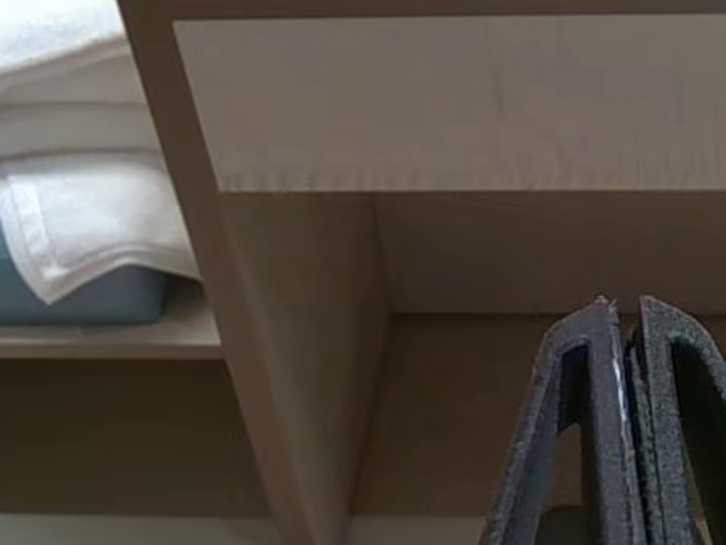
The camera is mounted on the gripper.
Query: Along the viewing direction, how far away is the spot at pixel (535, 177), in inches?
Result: 32
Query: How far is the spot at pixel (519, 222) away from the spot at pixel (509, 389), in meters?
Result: 0.24
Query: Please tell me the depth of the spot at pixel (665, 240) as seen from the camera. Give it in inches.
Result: 57
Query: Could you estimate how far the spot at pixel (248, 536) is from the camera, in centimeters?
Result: 126
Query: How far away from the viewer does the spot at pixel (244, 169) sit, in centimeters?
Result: 87
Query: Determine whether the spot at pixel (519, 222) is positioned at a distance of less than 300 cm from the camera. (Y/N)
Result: Y
